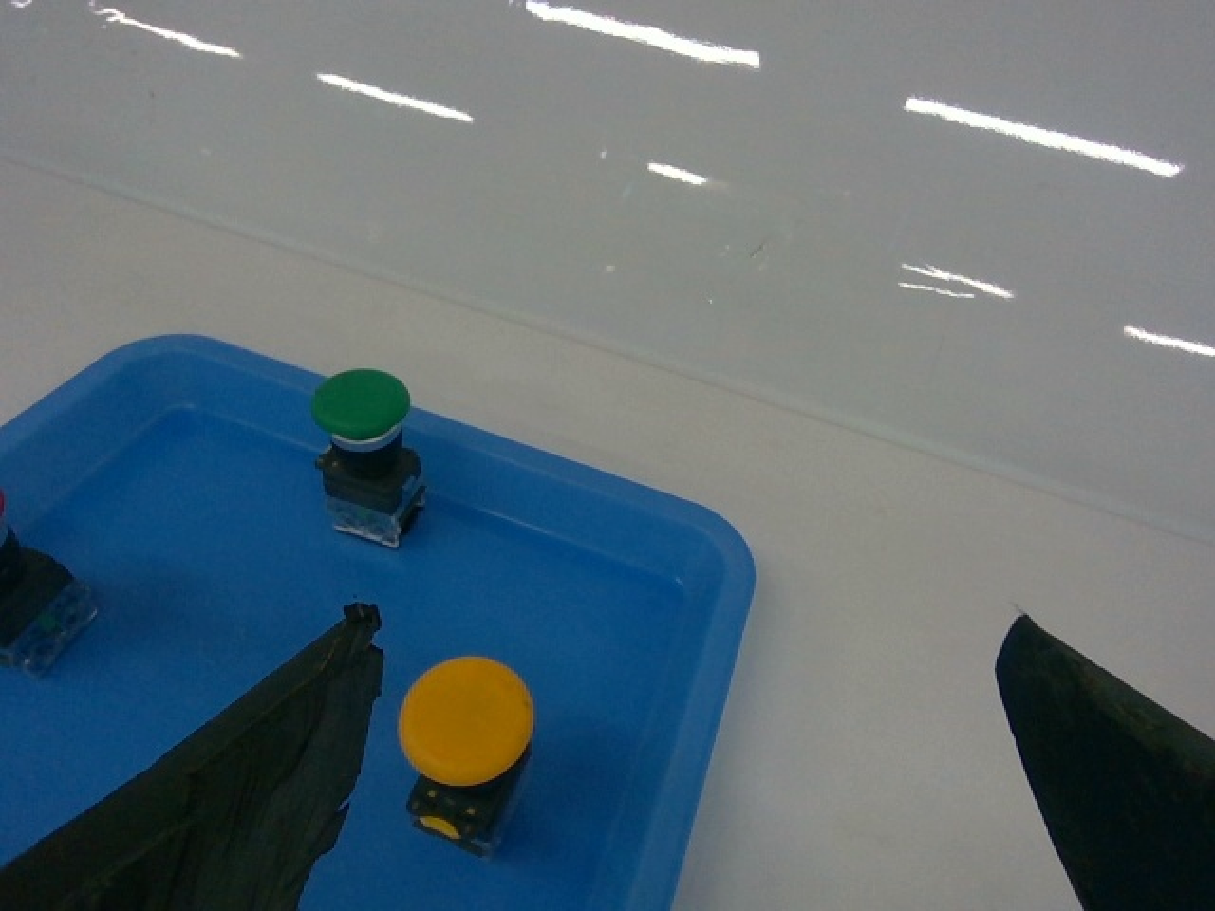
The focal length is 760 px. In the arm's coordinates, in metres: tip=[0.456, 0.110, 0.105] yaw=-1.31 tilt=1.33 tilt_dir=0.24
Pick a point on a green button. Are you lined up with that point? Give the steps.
Green button: pixel (365, 454)
Where the gripper would land, going straight down: below the picture
Gap right in the picture ≈ -0.098 m
Gap up in the picture ≈ 0.162 m
Picture right, in the arm's axes = (cos(yaw), sin(yaw)) = (cos(-1.31), sin(-1.31)) = (0.258, -0.966)
Picture up, in the arm's axes = (-sin(yaw), cos(yaw)) = (0.966, 0.258)
Move = gap right × picture right + gap up × picture up = -0.098 × (0.258, -0.966) + 0.162 × (0.966, 0.258) = (0.131, 0.136) m
Goal = tip + move = (0.456, 0.110) + (0.131, 0.136) = (0.587, 0.246) m
Distance to move = √(0.131² + 0.136²) = 0.189 m
Lined up (within 0.02 m)? 0.189 ≥ 0.02, so no
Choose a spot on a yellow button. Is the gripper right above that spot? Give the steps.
Yellow button: pixel (466, 746)
Where the gripper would land, going straight down: below the picture
Gap right in the picture ≈ -0.038 m
Gap up in the picture ≈ 0.039 m
Picture right, in the arm's axes = (cos(yaw), sin(yaw)) = (cos(-1.31), sin(-1.31)) = (0.258, -0.966)
Picture up, in the arm's axes = (-sin(yaw), cos(yaw)) = (0.966, 0.258)
Move = gap right × picture right + gap up × picture up = -0.038 × (0.258, -0.966) + 0.039 × (0.966, 0.258) = (0.028, 0.047) m
Goal = tip + move = (0.456, 0.110) + (0.028, 0.047) = (0.484, 0.157) m
Distance to move = √(0.028² + 0.047²) = 0.055 m
Lined up (within 0.02 m)? 0.055 ≥ 0.02, so no
